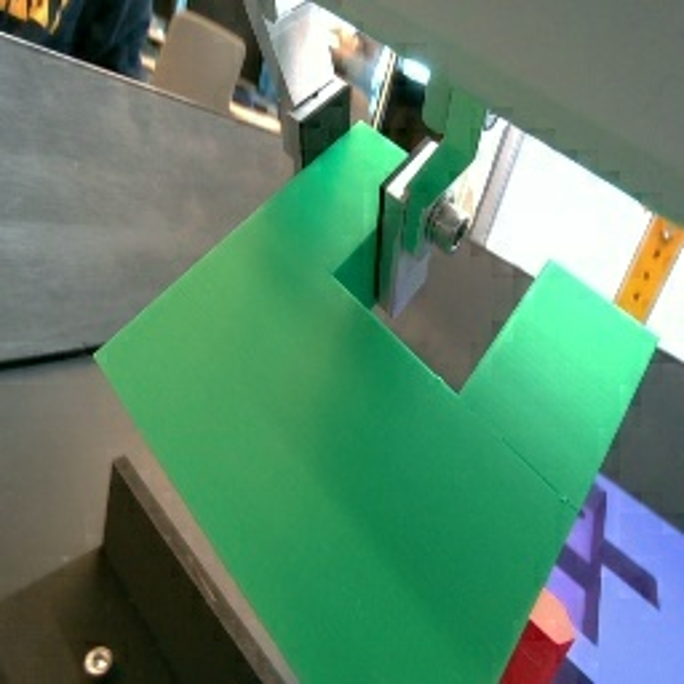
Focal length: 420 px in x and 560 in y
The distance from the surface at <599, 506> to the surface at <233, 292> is 39 cm.
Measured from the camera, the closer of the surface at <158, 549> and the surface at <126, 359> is the surface at <126, 359>.
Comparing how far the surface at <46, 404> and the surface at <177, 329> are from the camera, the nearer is the surface at <177, 329>.
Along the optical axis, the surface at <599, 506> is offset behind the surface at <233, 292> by 26 cm.
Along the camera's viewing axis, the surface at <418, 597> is 8 cm out.
